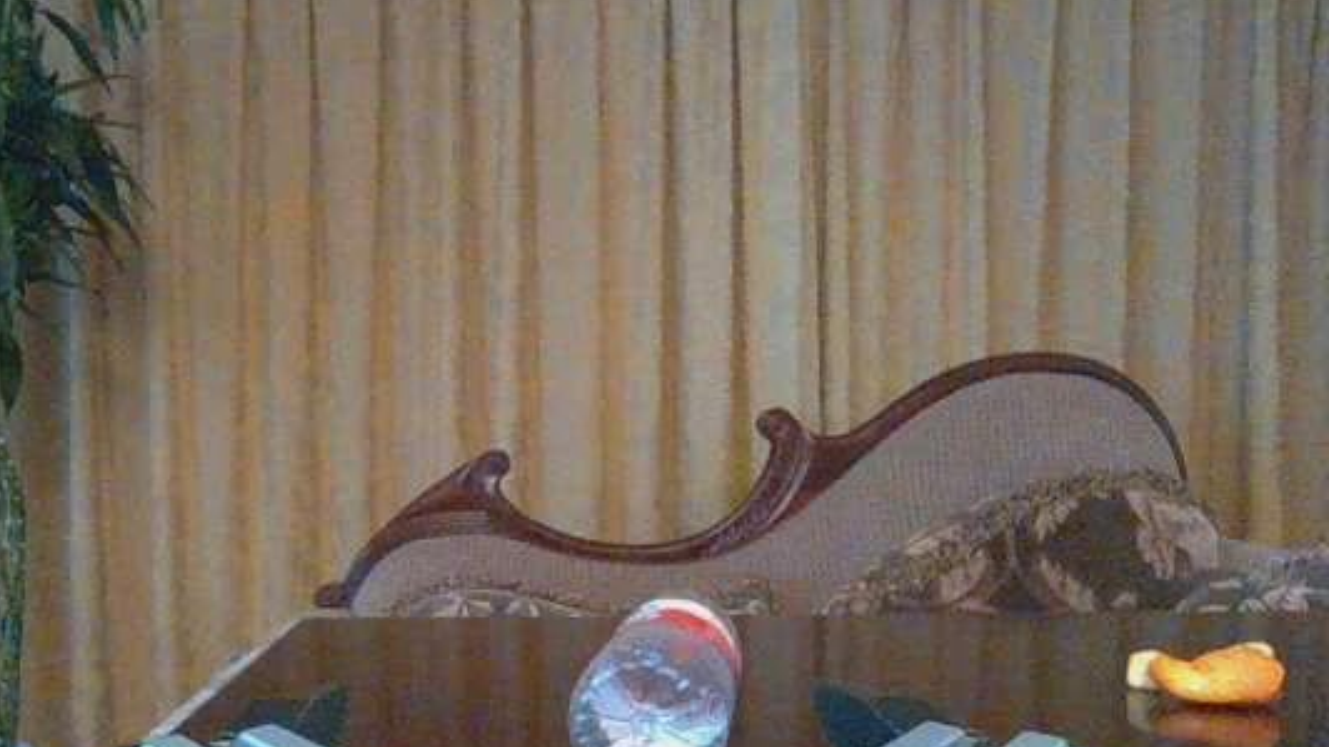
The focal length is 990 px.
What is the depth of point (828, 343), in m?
2.471
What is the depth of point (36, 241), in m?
1.872
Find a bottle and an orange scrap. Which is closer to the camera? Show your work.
Bottle: pixel (660, 685), depth ≈ 38.2 cm
Orange scrap: pixel (1217, 673), depth ≈ 51.3 cm
Compare the depths: 38.2 < 51.3
Closer: bottle
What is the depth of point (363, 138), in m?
2.427
